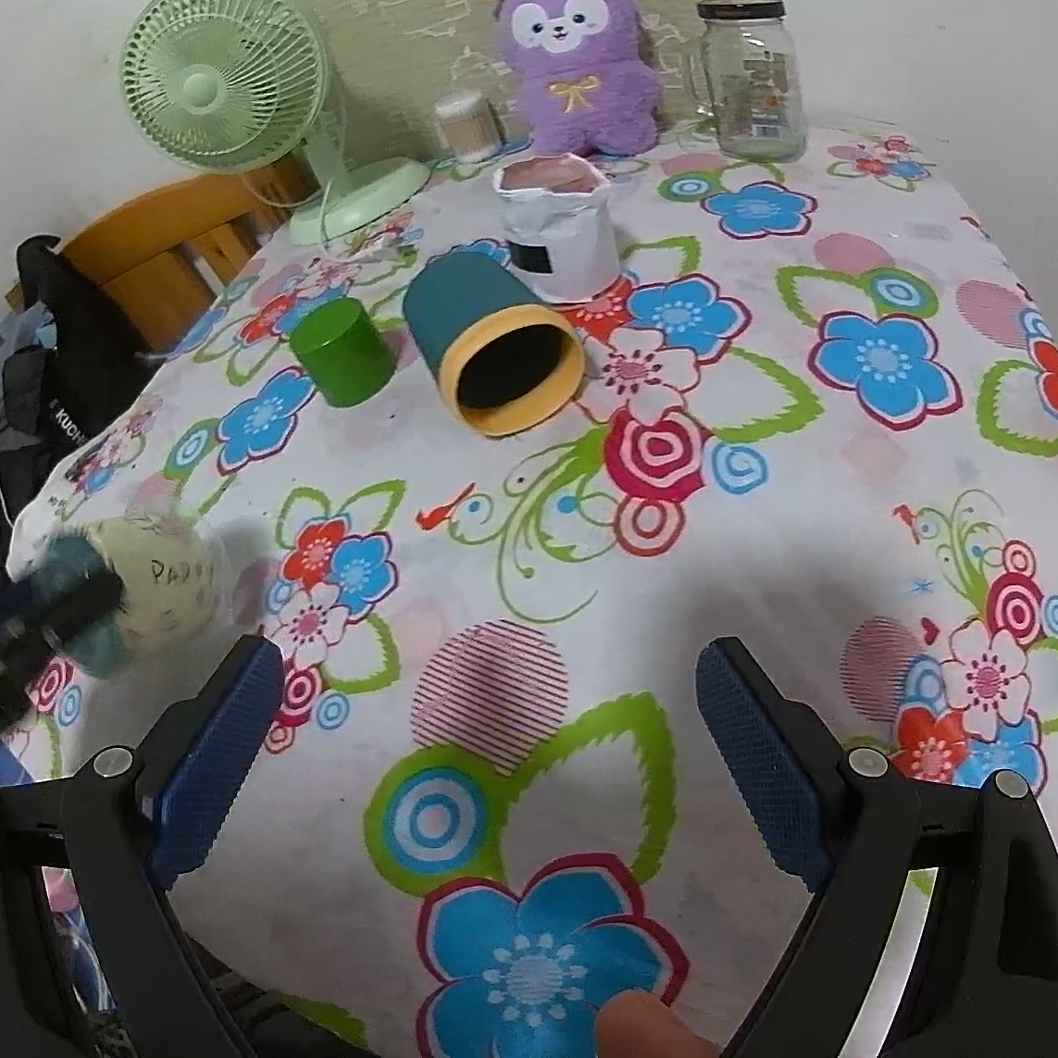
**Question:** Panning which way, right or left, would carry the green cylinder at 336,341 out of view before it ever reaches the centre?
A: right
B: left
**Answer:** A

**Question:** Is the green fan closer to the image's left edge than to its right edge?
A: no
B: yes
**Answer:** B

